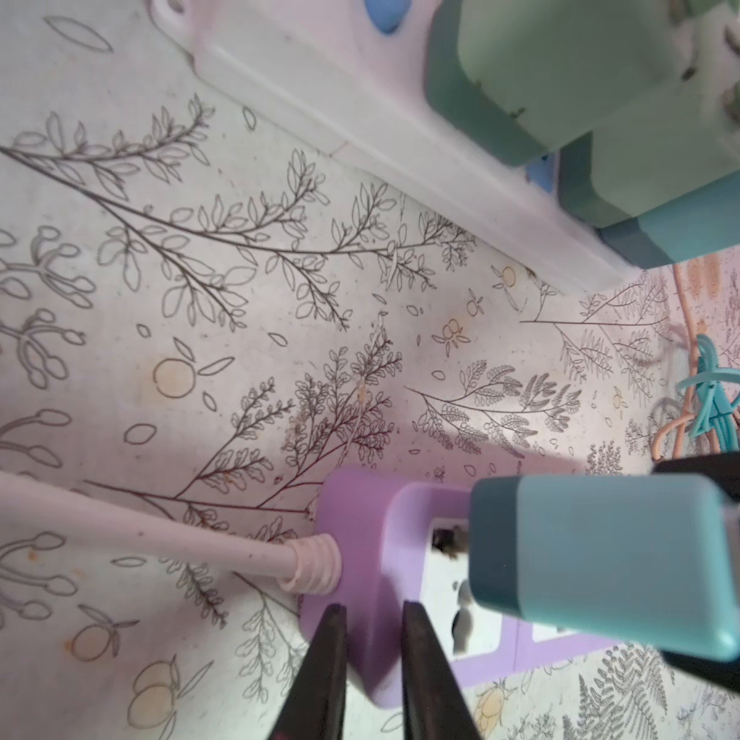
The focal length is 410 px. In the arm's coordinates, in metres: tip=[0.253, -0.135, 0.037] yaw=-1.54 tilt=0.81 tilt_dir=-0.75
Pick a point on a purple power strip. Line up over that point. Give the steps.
Purple power strip: at (375, 510)
Where the gripper would land: (379, 617)
Error right in the image ~ -0.003 m
Error up in the image ~ 0.023 m
Image right, in the arm's axes = (cos(yaw), sin(yaw)) = (cos(-1.54), sin(-1.54)) = (0.031, -1.000)
Image up, in the arm's axes = (-sin(yaw), cos(yaw)) = (1.000, 0.031)
Move = error right * image right + error up * image up = -0.003 * (0.031, -1.000) + 0.023 * (1.000, 0.031) = (0.023, 0.004) m
Goal = tip + move = (0.253, -0.135) + (0.023, 0.004) = (0.276, -0.131) m
Length of the move = sqrt(0.023**2 + 0.004**2) = 0.023 m
Lined up before the move (within 0.02 m)? 0.023 >= 0.02, so no
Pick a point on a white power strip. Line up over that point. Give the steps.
White power strip: at (301, 57)
Where the gripper would land: (379, 617)
Error right in the image ~ -0.022 m
Error up in the image ~ 0.116 m
Image right, in the arm's axes = (cos(yaw), sin(yaw)) = (cos(-1.54), sin(-1.54)) = (0.031, -1.000)
Image up, in the arm's axes = (-sin(yaw), cos(yaw)) = (1.000, 0.031)
Move = error right * image right + error up * image up = -0.022 * (0.031, -1.000) + 0.116 * (1.000, 0.031) = (0.115, 0.026) m
Goal = tip + move = (0.253, -0.135) + (0.115, 0.026) = (0.368, -0.109) m
Length of the move = sqrt(0.115**2 + 0.026**2) = 0.118 m
Lined up before the move (within 0.02 m)? 0.118 >= 0.02, so no
